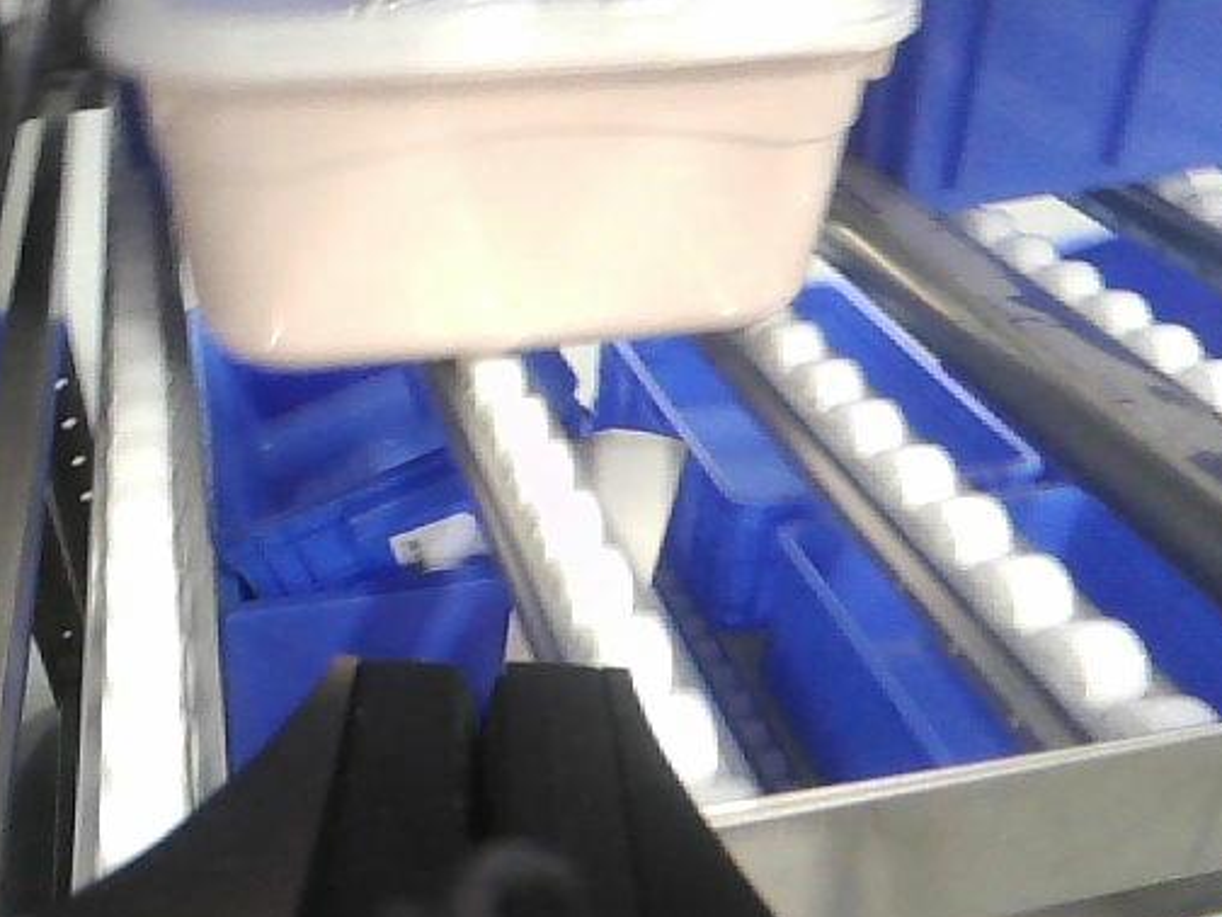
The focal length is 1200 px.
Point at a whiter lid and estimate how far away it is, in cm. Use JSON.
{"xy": [624, 20], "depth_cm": 42.9}
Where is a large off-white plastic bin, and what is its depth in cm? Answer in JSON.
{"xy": [430, 163], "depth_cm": 45.0}
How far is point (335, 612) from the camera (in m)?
1.045
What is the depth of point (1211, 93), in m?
0.648
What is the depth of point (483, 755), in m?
0.101
